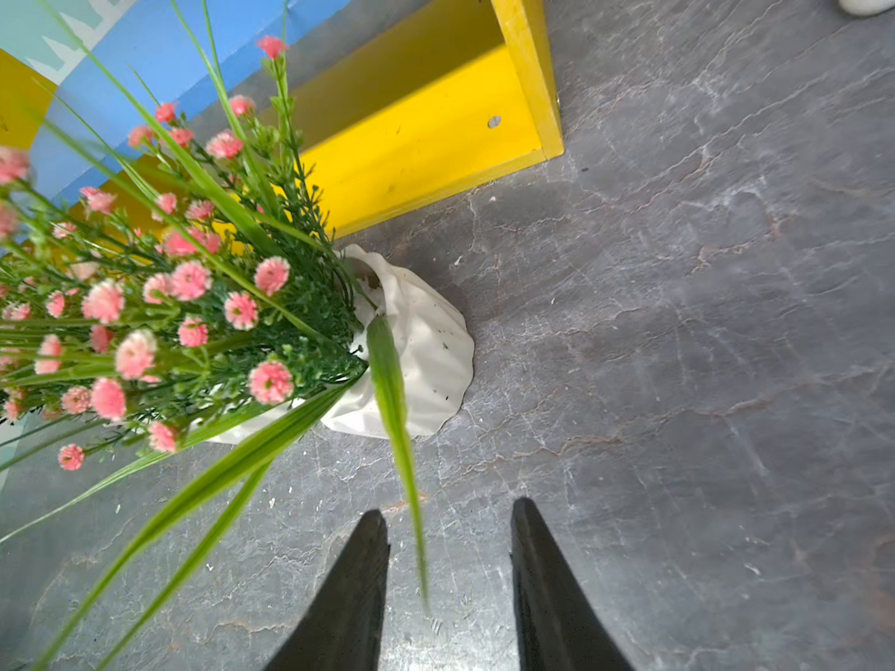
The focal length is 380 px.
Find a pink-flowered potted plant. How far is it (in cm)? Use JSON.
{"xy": [216, 320], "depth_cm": 11.1}
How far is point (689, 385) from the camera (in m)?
0.176
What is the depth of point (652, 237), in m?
0.203
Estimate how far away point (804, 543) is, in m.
0.144
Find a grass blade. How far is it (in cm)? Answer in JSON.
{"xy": [384, 364], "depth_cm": 15.0}
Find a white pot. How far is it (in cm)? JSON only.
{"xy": [433, 341], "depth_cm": 18.7}
